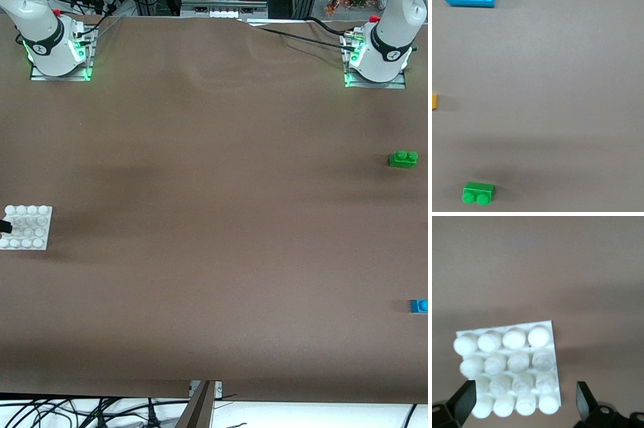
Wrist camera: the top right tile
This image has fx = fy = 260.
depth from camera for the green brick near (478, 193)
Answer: 58 cm
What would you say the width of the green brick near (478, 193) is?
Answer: 7 cm
